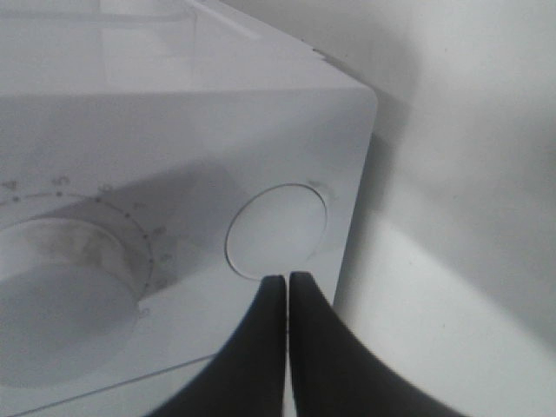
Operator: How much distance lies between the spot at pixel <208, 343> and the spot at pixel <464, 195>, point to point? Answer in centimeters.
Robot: roughly 9.3 centimeters
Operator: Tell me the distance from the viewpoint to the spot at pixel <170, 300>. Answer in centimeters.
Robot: roughly 12.8 centimeters
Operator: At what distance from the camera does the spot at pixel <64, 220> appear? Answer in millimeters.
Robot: roughly 101 millimeters
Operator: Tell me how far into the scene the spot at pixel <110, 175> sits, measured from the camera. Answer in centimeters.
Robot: roughly 10.2 centimeters
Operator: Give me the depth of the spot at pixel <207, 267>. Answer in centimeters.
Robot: roughly 12.8 centimeters
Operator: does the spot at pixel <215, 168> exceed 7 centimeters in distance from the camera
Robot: yes
